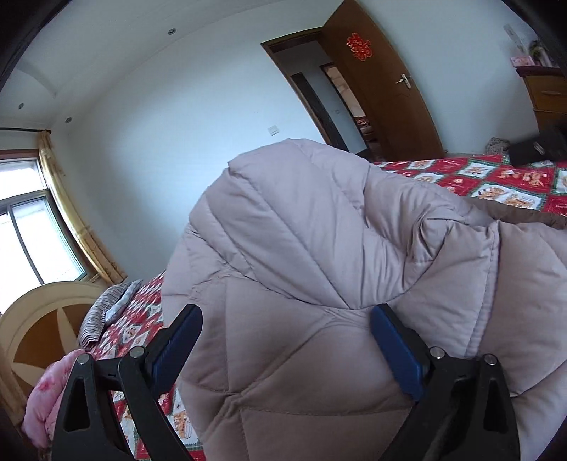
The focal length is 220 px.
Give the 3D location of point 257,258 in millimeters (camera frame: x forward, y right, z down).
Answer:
(127, -17, 9)

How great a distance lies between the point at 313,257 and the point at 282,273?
0.02 metres

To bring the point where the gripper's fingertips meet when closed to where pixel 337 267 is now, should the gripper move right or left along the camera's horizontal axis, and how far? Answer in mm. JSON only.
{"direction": "right", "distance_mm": 28}

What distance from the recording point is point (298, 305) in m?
0.12

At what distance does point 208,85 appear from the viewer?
66.86 inches

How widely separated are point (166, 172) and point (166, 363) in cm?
228.0

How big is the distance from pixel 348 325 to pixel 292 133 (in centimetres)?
226.7

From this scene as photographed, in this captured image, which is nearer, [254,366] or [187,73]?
[254,366]

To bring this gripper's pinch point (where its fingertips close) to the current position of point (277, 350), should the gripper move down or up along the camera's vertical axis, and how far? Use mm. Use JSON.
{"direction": "down", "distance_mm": 19}

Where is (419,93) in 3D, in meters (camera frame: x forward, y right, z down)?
(1.354, 1.224, -1.378)

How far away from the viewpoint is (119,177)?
1744 mm

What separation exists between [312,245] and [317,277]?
0.02 meters

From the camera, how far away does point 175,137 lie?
1796 millimetres

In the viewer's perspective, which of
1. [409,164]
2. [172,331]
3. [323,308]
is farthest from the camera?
[409,164]

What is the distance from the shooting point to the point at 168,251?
2.08 m

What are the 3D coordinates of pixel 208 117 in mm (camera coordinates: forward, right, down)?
(1817, -777, -1259)

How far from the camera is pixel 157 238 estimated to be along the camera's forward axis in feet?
6.62

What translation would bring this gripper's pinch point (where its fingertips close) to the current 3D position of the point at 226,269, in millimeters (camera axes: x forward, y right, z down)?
(9, -39, -18)

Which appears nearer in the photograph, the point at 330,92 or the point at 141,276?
the point at 141,276

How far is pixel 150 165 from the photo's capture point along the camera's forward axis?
1.81 meters

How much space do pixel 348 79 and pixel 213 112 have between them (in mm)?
1650

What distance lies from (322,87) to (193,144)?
2.96 m

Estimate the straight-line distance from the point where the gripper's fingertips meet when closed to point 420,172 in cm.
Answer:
50.4

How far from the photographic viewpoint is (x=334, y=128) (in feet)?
11.82

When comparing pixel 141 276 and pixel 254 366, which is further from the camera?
pixel 141 276

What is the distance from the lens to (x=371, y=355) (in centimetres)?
8.5

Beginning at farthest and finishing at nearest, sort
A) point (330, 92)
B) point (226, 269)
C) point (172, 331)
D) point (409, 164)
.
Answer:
point (330, 92), point (409, 164), point (226, 269), point (172, 331)
